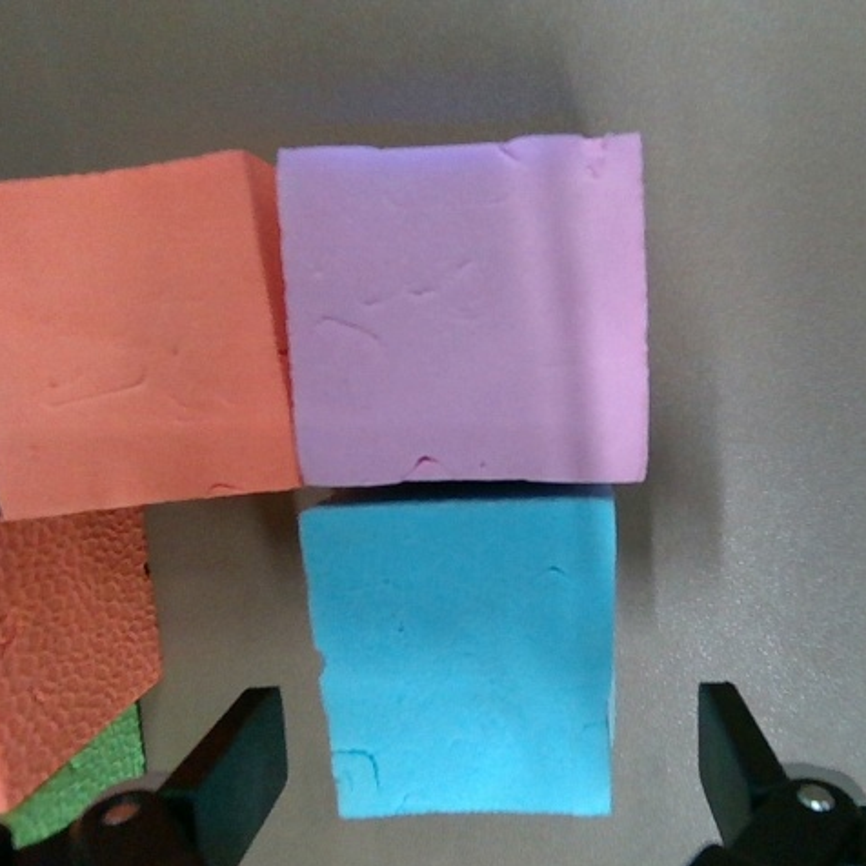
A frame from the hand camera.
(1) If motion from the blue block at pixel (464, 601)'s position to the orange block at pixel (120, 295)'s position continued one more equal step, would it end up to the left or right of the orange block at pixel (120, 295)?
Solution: Left
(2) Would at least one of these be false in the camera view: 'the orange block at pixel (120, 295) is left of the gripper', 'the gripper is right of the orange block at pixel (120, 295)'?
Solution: No
